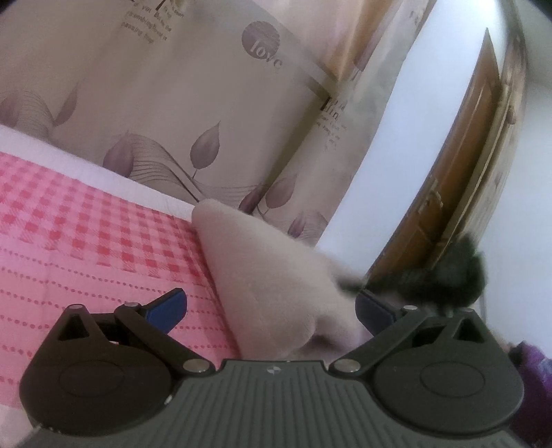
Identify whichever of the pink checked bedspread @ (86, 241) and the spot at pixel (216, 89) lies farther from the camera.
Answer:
The spot at pixel (216, 89)
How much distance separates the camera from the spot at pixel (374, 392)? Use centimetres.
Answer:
5.0 cm
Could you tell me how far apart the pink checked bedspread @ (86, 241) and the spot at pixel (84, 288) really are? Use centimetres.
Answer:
6.2 cm
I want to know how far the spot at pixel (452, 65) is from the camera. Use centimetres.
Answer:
65.7 cm
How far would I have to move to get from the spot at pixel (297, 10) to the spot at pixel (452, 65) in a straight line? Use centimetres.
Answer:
72.1 cm
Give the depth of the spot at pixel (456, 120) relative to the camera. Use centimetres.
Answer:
81.6 cm
